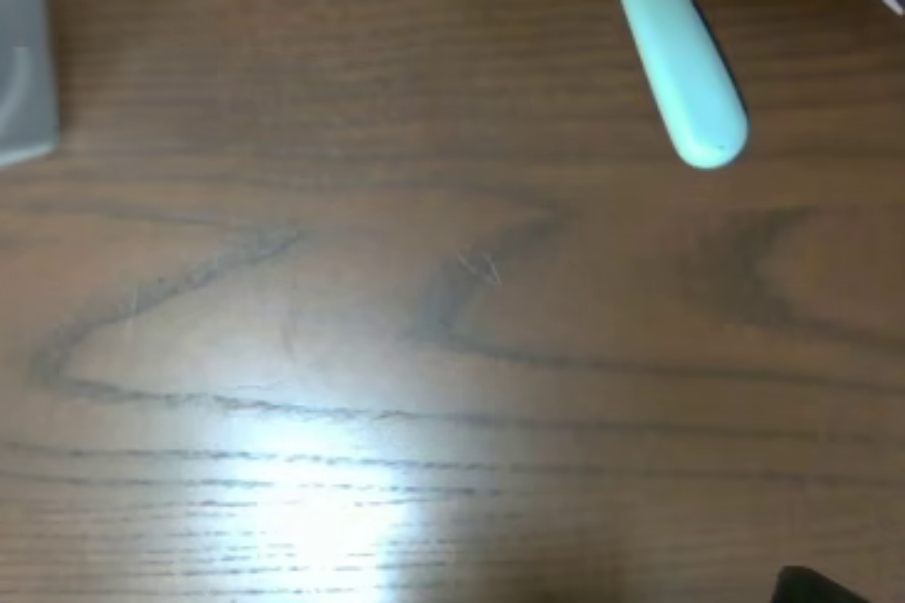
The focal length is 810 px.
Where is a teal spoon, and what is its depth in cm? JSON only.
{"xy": [691, 85], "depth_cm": 23.6}
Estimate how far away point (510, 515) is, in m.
0.284
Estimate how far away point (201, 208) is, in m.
0.266
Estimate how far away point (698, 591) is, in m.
0.285
